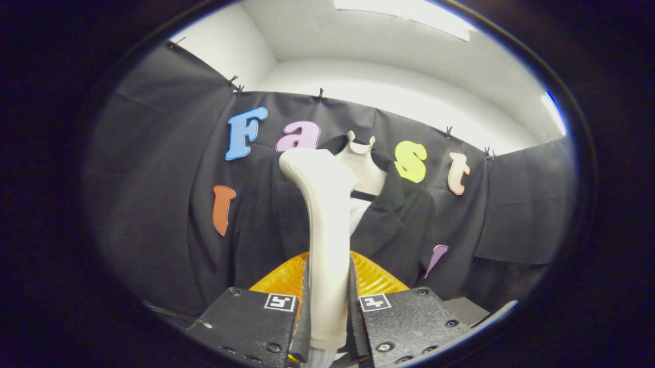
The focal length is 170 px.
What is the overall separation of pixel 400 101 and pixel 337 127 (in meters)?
0.599

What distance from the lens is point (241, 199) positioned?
303 mm

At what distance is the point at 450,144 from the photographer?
79.5 cm

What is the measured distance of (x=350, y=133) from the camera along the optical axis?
0.333 m

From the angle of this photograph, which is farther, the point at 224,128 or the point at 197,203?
the point at 224,128

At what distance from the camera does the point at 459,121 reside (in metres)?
0.856

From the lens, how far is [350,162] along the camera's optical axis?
1.079 ft

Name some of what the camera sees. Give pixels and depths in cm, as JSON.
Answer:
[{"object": "dark jacket", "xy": [399, 220], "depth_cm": 27.9}, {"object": "garment steamer", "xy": [327, 230], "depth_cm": 11.9}]

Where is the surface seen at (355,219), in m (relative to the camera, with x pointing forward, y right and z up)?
(0.288, 0.041, -0.058)

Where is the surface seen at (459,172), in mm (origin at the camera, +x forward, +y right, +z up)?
(741, 719, 118)

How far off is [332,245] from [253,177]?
26.4 cm

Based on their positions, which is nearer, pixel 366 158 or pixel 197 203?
pixel 366 158

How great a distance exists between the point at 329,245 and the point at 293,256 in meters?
0.165

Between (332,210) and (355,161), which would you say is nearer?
(332,210)

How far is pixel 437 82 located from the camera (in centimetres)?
101.2

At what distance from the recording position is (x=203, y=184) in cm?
73.6

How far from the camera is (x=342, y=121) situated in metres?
0.817

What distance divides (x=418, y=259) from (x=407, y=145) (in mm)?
695
